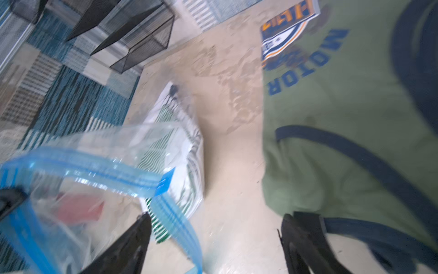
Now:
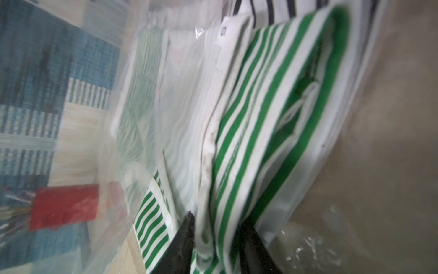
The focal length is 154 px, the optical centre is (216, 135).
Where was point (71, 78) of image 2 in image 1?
[92, 117]
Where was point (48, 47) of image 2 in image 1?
[82, 97]
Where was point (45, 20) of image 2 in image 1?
[84, 80]
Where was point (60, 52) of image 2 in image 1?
[88, 100]
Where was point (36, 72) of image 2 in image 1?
[70, 112]
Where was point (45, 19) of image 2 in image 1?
[84, 80]
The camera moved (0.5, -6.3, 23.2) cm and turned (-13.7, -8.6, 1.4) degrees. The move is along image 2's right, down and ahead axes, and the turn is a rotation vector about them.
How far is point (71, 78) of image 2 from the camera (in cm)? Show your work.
Same point in image 1: (92, 117)
Lens distortion: small
Corrected for the turn = (92, 117) rotated by (13.7, 8.6, -1.4) degrees = (120, 84)
Parallax in x = 120 − 71 = 49 px
Pixels from centre = 120 − 216 = -96 px
Depth = (focal length × move right − pixels from centre × move ahead) ÷ parallax = (154 × 0.5 − (-96) × 23.2) ÷ 49 = (77 − (-2227.2)) ÷ 49 = 2304.2 ÷ 49 = 47.0 cm
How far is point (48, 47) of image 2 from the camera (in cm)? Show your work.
Same point in image 1: (82, 97)
Lens distortion: small, but non-square pixels can throw off triangulation
Depth ≈ 43.3 cm
